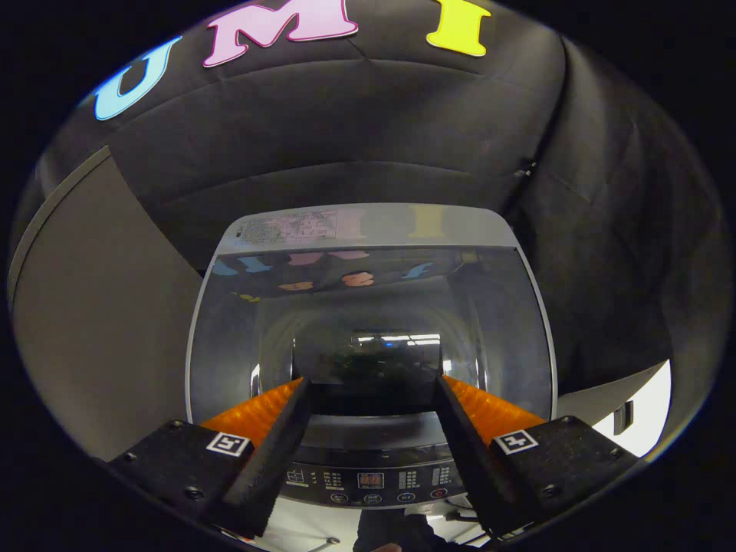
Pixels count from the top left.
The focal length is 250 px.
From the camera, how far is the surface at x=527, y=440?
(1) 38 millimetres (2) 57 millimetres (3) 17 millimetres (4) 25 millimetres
2

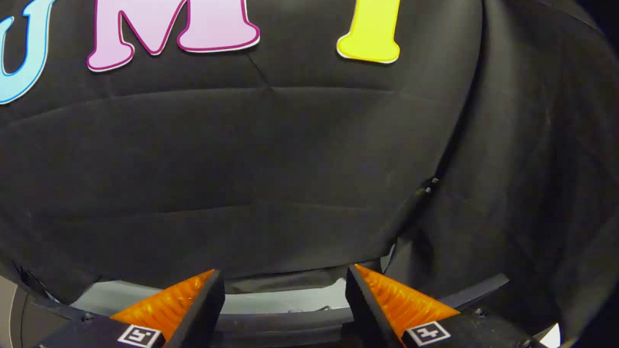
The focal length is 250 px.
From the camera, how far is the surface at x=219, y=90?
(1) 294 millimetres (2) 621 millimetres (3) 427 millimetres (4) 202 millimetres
3

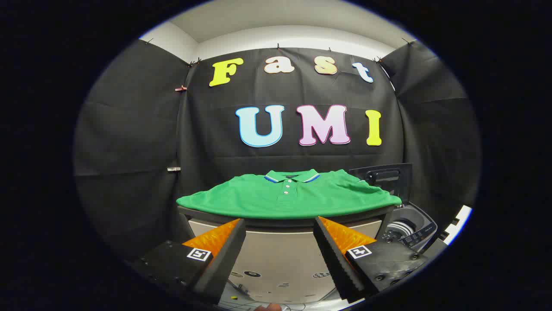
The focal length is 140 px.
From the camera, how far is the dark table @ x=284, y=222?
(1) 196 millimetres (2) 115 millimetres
1

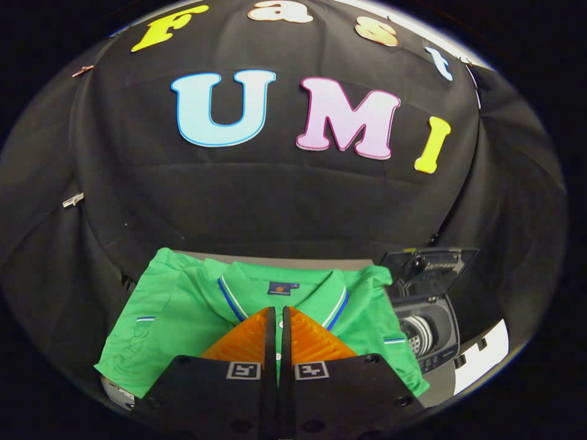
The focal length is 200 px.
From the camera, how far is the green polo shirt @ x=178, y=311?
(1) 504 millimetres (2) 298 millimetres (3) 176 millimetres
3

